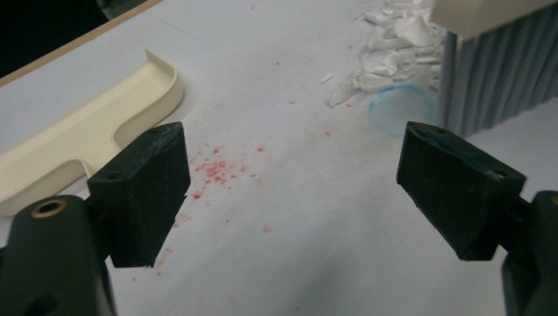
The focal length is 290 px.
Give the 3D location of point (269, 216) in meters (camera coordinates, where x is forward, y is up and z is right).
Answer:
(0.157, -0.032, -0.005)

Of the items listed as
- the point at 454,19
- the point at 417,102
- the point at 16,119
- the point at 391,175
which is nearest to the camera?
the point at 454,19

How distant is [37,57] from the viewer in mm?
1344

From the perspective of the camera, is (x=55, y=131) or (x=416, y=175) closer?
(x=416, y=175)

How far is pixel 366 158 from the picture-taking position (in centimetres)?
16.7

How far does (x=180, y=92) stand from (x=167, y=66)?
31mm

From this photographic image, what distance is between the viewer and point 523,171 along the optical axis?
0.14m

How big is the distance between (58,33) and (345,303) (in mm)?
1742

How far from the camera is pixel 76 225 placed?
2.41 inches

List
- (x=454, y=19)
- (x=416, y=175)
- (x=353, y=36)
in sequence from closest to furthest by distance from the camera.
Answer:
(x=416, y=175) < (x=454, y=19) < (x=353, y=36)

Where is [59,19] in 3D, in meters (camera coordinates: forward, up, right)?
(1.310, 0.642, -1.010)

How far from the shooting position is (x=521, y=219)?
0.07 m

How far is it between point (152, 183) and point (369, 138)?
0.443 ft

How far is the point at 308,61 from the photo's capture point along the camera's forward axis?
239 millimetres

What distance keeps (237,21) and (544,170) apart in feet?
0.96

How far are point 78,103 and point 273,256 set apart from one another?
0.26 metres

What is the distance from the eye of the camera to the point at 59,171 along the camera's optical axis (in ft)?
0.63

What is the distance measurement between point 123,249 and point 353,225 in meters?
0.11

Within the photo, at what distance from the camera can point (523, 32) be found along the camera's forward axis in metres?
0.13

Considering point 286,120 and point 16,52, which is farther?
point 16,52

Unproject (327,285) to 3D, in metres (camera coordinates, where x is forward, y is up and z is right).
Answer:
(0.129, -0.058, 0.022)

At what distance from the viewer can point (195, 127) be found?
0.22 metres
